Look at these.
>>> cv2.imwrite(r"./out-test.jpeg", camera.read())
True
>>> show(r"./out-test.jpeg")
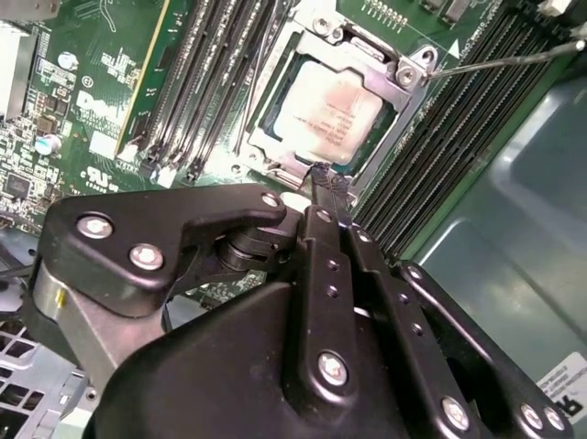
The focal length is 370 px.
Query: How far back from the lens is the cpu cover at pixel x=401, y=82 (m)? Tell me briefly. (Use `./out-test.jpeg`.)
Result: The depth is 0.171 meters.
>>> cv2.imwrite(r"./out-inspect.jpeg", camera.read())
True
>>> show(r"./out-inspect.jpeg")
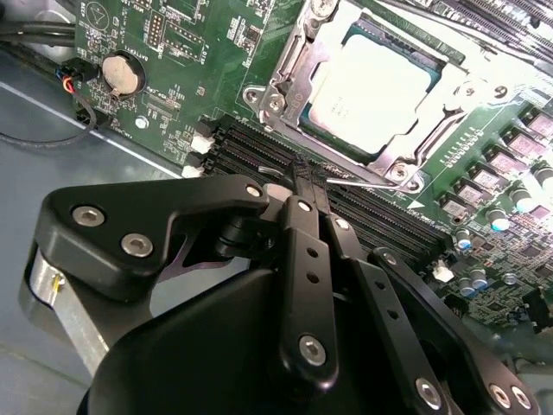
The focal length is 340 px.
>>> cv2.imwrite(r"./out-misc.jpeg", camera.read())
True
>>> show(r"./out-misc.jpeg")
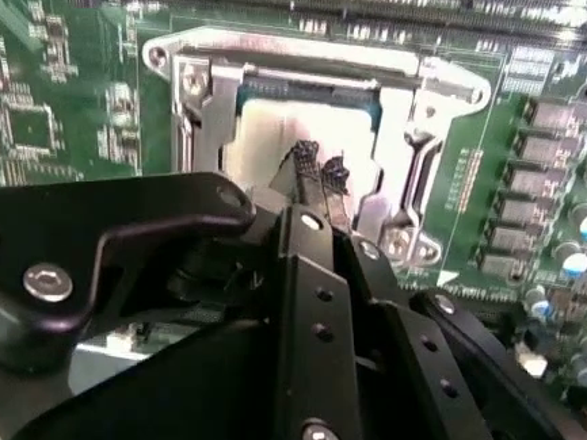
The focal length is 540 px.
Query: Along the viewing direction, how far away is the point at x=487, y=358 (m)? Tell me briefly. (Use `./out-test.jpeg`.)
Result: Somewhere near 0.092 meters.
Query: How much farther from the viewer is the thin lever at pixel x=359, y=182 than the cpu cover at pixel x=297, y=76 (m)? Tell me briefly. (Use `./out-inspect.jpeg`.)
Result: 0.028 meters behind.
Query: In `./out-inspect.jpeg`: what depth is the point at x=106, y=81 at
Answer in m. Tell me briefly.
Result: The point at x=106, y=81 sits about 0.181 meters away.
